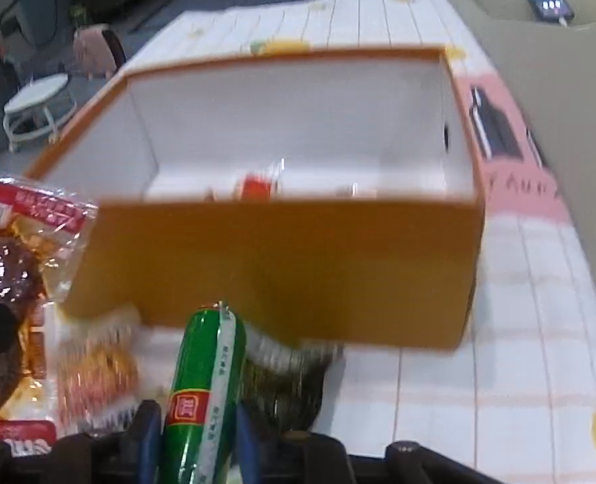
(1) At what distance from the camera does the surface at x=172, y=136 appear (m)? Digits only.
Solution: 0.480
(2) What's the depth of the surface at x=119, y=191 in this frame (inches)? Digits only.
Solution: 17.2
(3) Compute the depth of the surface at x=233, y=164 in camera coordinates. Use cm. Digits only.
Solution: 48.8
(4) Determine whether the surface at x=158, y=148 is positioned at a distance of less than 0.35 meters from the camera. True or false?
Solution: false
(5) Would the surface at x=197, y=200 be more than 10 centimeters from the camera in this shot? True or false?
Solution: true
